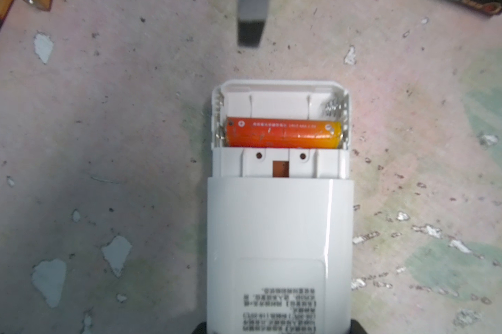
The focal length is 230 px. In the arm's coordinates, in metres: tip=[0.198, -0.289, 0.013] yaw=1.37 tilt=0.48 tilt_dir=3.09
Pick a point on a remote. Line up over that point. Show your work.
Remote: at (278, 238)
Going straight down, the gripper lands at: (274, 331)
Gap right in the picture ≈ 0.003 m
Gap up in the picture ≈ 0.036 m
Picture right, in the arm's axes = (cos(yaw), sin(yaw)) = (cos(1.37), sin(1.37)) = (0.199, 0.980)
Picture up, in the arm's axes = (-sin(yaw), cos(yaw)) = (-0.980, 0.199)
Move = gap right · picture right + gap up · picture up = 0.003 · (0.199, 0.980) + 0.036 · (-0.980, 0.199) = (-0.035, 0.010) m
Goal = tip + move = (0.198, -0.289) + (-0.035, 0.010) = (0.163, -0.279) m
Length of the move = √((-0.035)² + 0.010²) = 0.036 m
Lined up before the move (within 0.02 m)? 0.036 ≥ 0.02, so no
